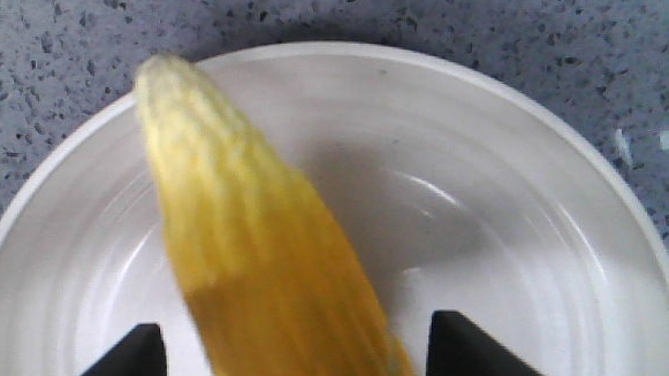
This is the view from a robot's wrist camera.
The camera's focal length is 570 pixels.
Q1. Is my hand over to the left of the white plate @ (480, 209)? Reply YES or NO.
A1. YES

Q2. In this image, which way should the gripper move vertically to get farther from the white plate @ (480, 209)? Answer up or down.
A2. down

